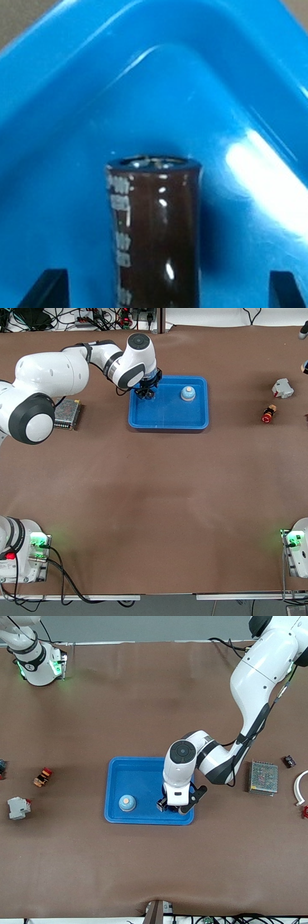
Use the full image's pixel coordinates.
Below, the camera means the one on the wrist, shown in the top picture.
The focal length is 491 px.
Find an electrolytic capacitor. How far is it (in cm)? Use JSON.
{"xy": [156, 270], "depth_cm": 13.7}
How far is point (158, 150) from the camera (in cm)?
16.4
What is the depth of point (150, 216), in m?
0.14
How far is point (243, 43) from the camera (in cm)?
14.0
